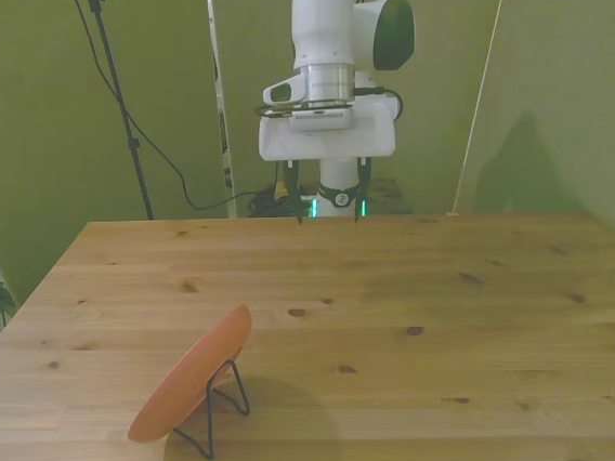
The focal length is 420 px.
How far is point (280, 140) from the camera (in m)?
0.626
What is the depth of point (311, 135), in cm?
61.4
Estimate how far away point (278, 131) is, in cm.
62.3
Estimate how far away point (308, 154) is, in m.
0.623
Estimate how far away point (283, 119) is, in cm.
62.0
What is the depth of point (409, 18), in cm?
60.6
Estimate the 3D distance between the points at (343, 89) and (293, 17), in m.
0.118
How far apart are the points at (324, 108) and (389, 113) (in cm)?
9.0
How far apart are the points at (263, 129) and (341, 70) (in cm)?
13.6
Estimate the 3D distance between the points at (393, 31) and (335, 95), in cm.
13.8
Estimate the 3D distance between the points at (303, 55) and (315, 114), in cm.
7.8
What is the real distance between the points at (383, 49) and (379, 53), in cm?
0.9
